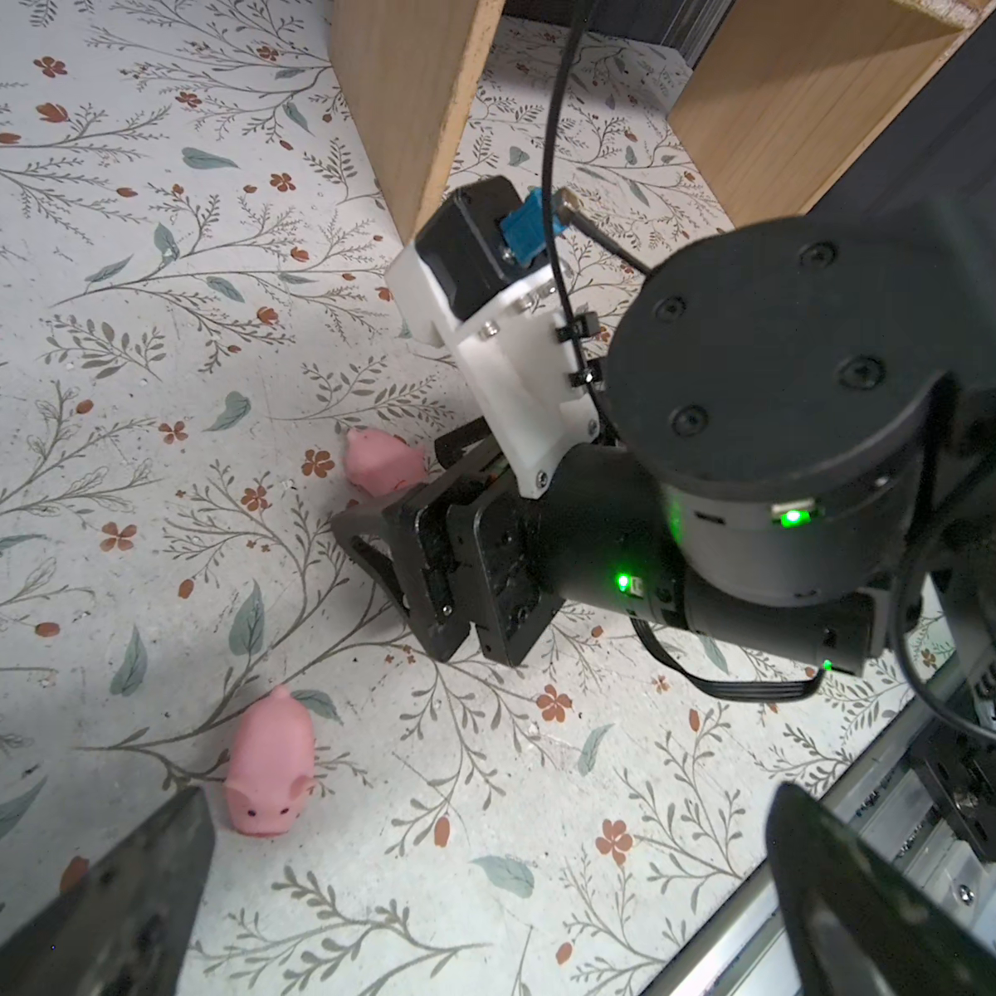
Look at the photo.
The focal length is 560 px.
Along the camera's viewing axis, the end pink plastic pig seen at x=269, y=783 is 20.4 centimeters out.
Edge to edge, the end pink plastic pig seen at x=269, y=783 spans 3.1 centimeters.
